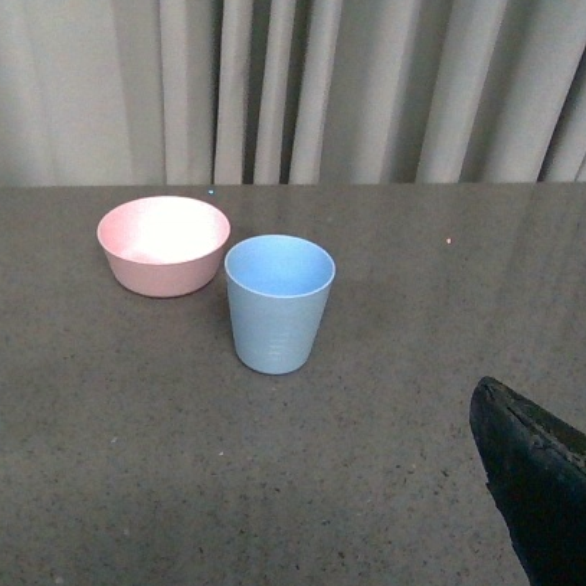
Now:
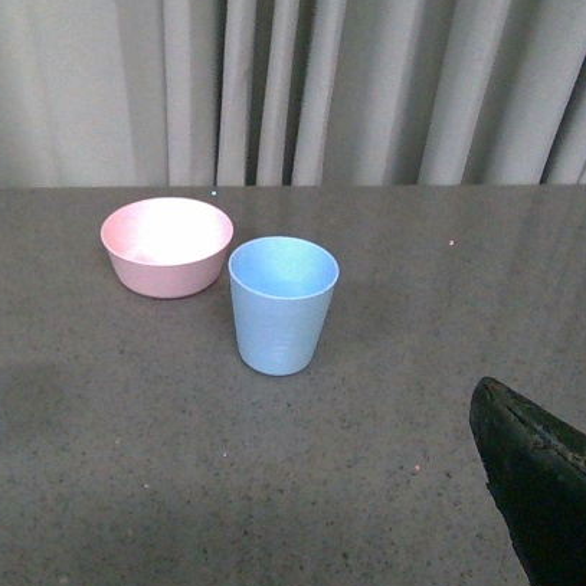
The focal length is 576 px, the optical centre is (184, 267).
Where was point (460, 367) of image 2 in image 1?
[457, 366]
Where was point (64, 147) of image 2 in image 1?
[60, 146]
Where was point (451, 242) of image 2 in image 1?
[448, 240]
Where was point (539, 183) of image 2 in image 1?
[536, 181]
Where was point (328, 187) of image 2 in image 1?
[326, 186]
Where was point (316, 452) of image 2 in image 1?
[312, 451]
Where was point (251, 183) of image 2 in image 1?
[248, 181]
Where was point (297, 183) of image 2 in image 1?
[294, 181]
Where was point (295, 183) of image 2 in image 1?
[293, 181]
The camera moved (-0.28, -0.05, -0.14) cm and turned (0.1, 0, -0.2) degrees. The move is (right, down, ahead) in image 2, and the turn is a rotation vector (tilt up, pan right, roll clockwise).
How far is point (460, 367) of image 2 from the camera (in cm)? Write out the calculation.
Match in image 1: (457, 366)
Lens distortion: small
Without the rotation = (457, 366) rotated by (-0.1, 0, 0.2) degrees = (457, 368)
Disparity in x = 457 - 460 = -3 px, too small to triangulate
Depth ≈ 42.8 cm
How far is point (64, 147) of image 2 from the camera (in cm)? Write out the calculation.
Match in image 1: (60, 146)
Lens distortion: small
Without the rotation = (60, 146) rotated by (-0.1, 0, 0.2) degrees = (60, 147)
Disparity in x = 60 - 64 = -4 px, too small to triangulate
Depth ≈ 69.0 cm
